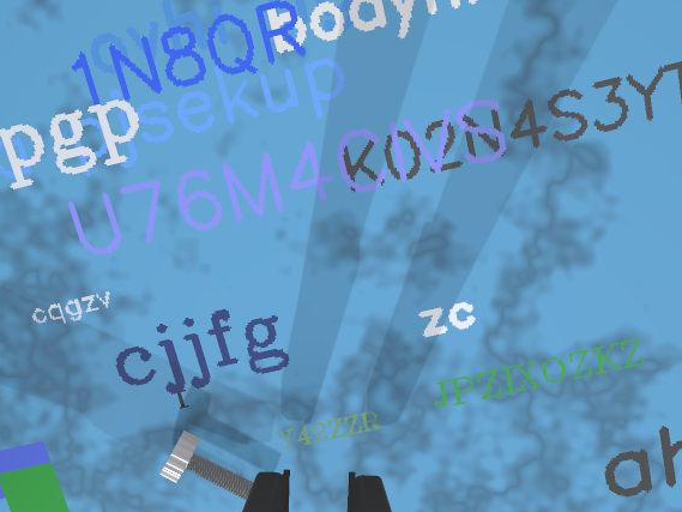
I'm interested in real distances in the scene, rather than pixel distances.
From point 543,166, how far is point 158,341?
0.107 meters

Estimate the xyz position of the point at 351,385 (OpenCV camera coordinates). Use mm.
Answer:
(3, 34, 149)

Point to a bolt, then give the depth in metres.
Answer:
(204,468), 0.145 metres

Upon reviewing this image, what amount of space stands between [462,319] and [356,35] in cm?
7.4

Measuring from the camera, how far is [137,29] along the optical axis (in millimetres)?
130

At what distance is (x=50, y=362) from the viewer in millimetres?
147

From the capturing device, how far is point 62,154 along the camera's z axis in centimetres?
13.6

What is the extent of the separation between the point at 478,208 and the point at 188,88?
2.99 inches

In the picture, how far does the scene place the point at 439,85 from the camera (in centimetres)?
13.3

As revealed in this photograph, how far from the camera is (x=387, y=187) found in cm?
13.8

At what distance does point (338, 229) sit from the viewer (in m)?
0.140

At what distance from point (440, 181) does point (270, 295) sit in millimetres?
51

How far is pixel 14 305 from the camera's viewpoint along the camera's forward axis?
0.473 feet

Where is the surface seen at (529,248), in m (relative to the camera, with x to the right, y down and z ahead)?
(0.047, -0.002, 0.141)

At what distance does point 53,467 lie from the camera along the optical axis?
15.4 cm
